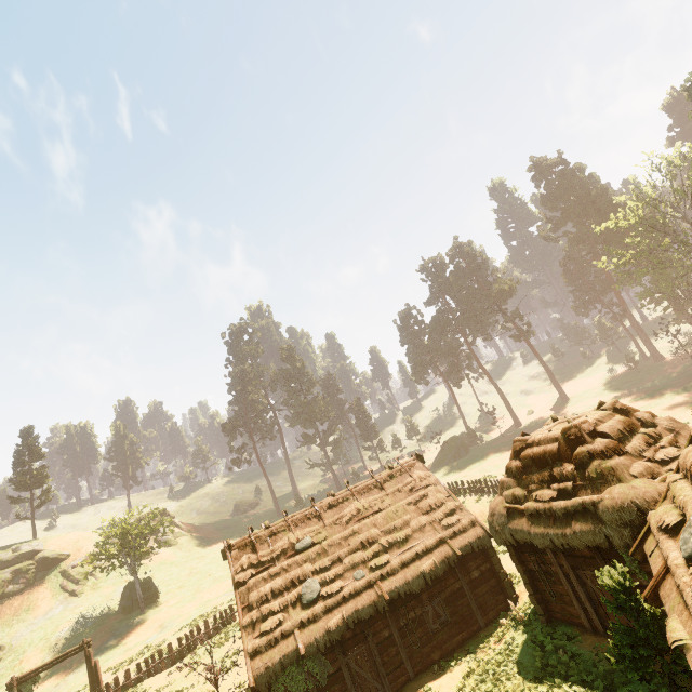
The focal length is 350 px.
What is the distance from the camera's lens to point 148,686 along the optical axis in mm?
21672

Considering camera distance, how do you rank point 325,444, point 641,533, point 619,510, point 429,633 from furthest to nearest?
1. point 325,444
2. point 429,633
3. point 619,510
4. point 641,533

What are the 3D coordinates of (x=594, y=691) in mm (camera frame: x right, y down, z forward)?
(7071, 9844, 9859)

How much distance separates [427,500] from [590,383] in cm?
5977

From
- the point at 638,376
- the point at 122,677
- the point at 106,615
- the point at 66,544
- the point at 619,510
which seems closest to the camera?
the point at 619,510

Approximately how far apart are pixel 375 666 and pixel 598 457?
507 inches

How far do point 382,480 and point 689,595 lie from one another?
16.2 metres

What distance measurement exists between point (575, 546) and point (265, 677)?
1275 cm

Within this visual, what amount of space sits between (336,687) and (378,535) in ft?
19.8

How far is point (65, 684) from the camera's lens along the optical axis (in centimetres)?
2677

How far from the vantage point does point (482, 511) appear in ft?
95.7

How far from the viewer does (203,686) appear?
68.5 feet

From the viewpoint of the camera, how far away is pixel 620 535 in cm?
1005

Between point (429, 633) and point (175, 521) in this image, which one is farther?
point (175, 521)

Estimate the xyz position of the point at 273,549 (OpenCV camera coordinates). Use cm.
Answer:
(-381, 1064, 1806)

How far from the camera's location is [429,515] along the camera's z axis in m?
19.0

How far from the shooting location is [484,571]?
17328mm

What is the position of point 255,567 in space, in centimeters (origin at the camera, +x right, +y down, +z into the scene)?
(-457, 1118, 1750)

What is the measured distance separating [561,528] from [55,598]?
5605cm

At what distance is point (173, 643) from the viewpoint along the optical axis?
2664cm

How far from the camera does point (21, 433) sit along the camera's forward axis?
172ft

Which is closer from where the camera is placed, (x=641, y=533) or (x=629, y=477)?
(x=641, y=533)

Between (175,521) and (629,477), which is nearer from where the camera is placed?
(629,477)
